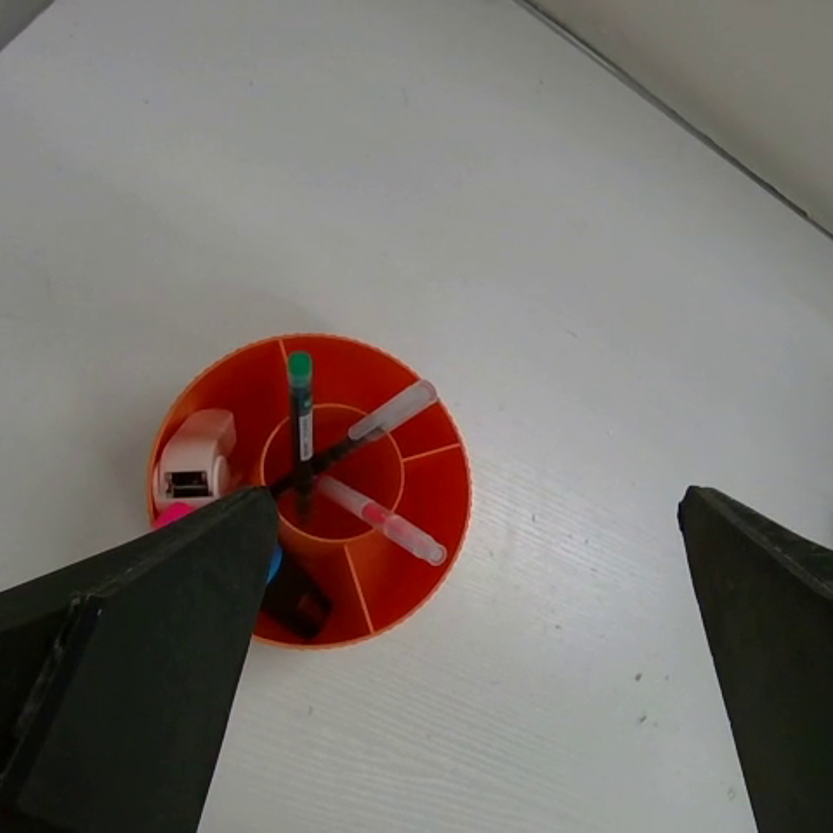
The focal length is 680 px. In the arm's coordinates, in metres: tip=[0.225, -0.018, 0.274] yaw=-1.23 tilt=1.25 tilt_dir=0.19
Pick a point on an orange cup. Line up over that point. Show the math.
Orange cup: pixel (323, 542)
Where the gripper would land: (320, 583)
Gap right in the image ~ -0.007 m
Gap up in the image ~ 0.013 m
Image right, in the arm's axes = (cos(yaw), sin(yaw)) = (cos(-1.23), sin(-1.23)) = (0.334, -0.942)
Image up, in the arm's axes = (-sin(yaw), cos(yaw)) = (0.942, 0.334)
Move = gap right * image right + gap up * image up = -0.007 * (0.334, -0.942) + 0.013 * (0.942, 0.334) = (0.010, 0.011) m
Goal = tip + move = (0.225, -0.018) + (0.010, 0.011) = (0.235, -0.007) m
Length of the move = sqrt(0.010**2 + 0.011**2) = 0.015 m
Lined up to begin with (within 0.02 m)? 0.015 < 0.02, so yes
